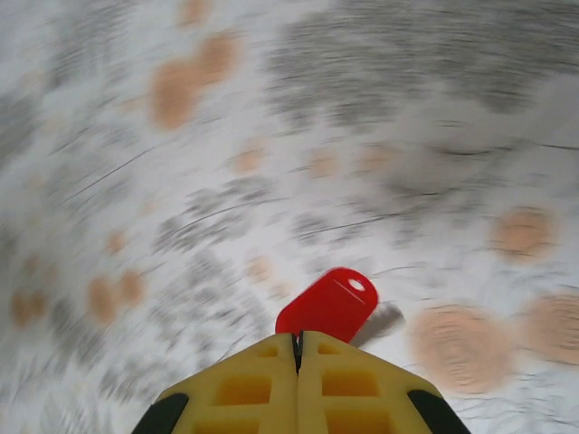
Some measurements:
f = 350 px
Input: Which of these two is further from the camera: the point at (167, 54), the point at (298, 379)?
Options: the point at (298, 379) | the point at (167, 54)
Output: the point at (167, 54)
Input: Depth check: is the point at (228, 403) in front of the point at (185, 271) from the camera's point of view?
Options: Yes | No
Output: Yes
Input: What distance separates the point at (379, 119) from the camera?
Options: 164 millimetres | 285 millimetres
Output: 164 millimetres
